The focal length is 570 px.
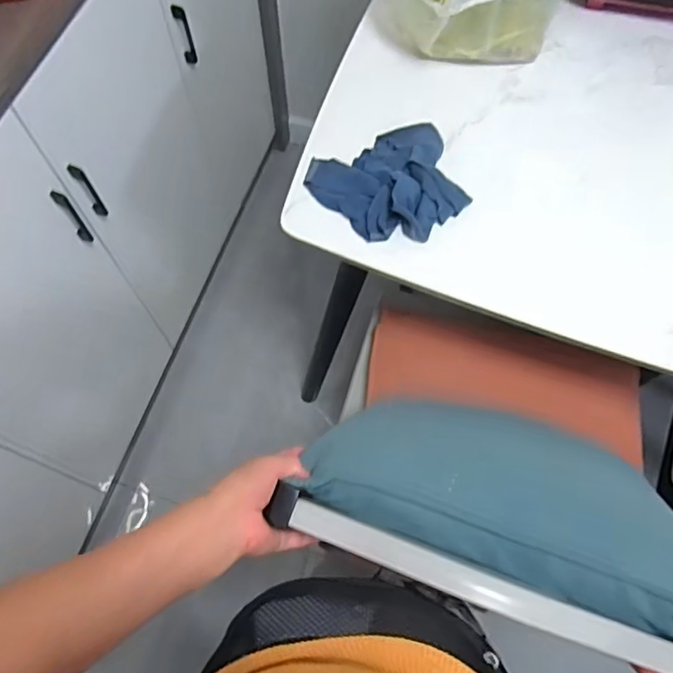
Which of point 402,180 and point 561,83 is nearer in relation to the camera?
point 402,180

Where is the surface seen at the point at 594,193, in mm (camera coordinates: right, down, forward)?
(365, -203, 823)

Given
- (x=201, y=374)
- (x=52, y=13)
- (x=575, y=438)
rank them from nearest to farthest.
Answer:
(x=575, y=438) < (x=52, y=13) < (x=201, y=374)

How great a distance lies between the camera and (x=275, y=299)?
1574 millimetres

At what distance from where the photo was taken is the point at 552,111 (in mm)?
861

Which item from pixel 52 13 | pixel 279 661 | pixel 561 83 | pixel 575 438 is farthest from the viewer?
pixel 561 83

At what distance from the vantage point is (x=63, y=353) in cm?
96.7

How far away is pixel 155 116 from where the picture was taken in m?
1.06

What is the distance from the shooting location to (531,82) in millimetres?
879

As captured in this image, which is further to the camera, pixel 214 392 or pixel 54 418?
pixel 214 392

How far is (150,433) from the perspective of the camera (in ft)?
4.59

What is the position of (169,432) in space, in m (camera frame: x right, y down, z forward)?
(-0.421, 0.243, 1.401)

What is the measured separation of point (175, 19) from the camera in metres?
1.03

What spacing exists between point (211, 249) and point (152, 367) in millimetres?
361

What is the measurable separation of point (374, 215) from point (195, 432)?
0.86 m

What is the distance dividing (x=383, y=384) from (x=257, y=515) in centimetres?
53.8

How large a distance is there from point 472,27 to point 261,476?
0.71m

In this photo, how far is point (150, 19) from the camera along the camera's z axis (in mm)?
968

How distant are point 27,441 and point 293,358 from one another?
0.76 m

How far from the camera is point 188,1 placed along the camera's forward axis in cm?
105.7

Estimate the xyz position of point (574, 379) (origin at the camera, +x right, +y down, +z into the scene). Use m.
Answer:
(0.407, 0.076, 0.986)

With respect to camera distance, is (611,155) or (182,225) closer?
(611,155)

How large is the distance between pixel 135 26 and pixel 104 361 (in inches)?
23.35
